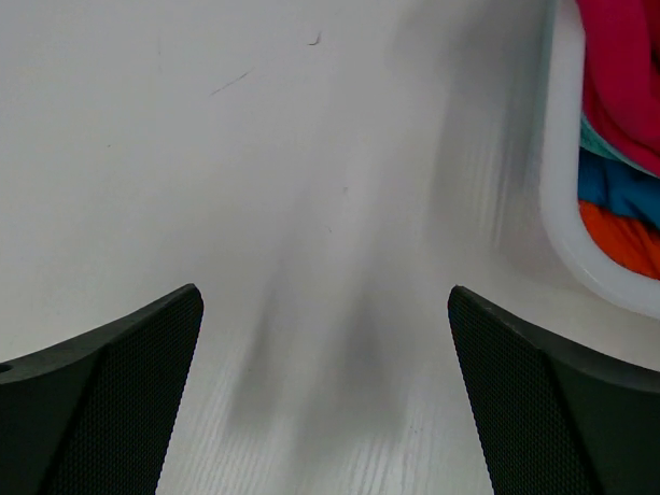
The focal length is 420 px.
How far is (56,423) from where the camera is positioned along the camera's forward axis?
2.90 inches

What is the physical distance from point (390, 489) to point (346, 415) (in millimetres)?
42

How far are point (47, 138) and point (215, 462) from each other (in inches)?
8.85

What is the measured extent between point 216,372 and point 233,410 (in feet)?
0.071

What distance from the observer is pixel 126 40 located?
0.967 feet

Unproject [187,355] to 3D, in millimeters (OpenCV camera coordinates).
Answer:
(-47, 36, 140)

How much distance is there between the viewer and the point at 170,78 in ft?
0.939

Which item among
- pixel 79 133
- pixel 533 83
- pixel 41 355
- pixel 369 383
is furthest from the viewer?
pixel 533 83

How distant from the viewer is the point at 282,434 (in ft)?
0.725

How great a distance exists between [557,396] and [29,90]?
341mm

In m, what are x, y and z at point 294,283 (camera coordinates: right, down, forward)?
(-0.021, 0.021, 0.246)

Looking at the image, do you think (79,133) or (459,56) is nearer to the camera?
(79,133)

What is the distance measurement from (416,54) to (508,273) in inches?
6.61

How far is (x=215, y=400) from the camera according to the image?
22.5cm

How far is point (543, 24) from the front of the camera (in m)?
0.313

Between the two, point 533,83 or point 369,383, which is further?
point 533,83

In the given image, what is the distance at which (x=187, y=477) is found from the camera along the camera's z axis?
0.698 feet

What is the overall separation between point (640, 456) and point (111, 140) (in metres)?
0.297

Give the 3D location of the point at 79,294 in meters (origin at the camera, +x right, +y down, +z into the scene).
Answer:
(-0.143, 0.027, 0.239)

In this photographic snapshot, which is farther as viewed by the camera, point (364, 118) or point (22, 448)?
point (364, 118)

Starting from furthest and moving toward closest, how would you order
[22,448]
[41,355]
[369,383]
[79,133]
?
[79,133], [369,383], [41,355], [22,448]

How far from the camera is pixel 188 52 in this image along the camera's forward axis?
29.3cm

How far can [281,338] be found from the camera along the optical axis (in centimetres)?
23.6
